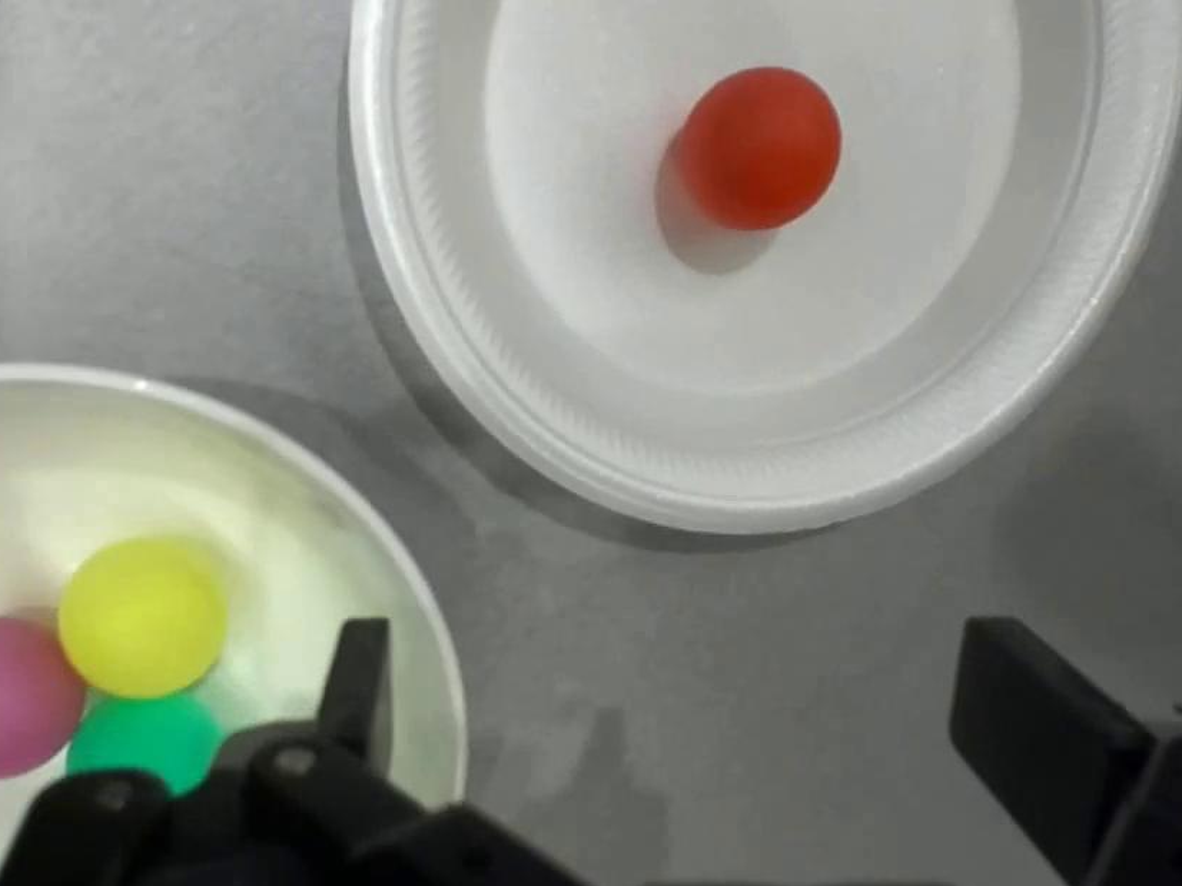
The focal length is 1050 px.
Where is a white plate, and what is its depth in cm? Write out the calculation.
Location: (763, 458)
Endpoints: (381, 267), (1134, 267)
Apparent size = 1134 - 381 = 753 px
Actual size ≈ 20.5 cm
Depth = focal length * actual size / apparent size = 1050 * 20.5 / 753 = 28.6 cm
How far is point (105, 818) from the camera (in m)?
0.104
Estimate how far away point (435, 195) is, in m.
0.264
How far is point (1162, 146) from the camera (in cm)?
27.8
